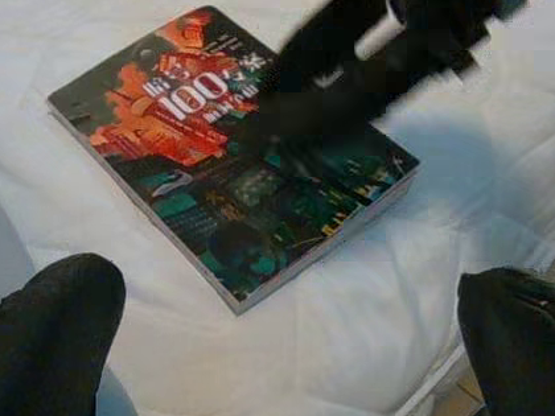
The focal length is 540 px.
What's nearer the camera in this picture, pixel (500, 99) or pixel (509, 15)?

pixel (509, 15)

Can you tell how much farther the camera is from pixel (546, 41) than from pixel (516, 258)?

9 cm

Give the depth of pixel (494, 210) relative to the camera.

37 cm

